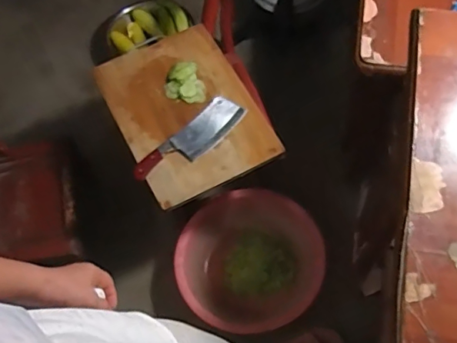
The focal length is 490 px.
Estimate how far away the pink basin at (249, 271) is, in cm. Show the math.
Opposite edges: (173, 262), (325, 262)
Physical span ≈ 39.6 cm
Apparent span = 325 - 173 = 152 px
Depth = focal length · physical span / apparent span = 490 · 39.6 / 152 = 127.7 cm
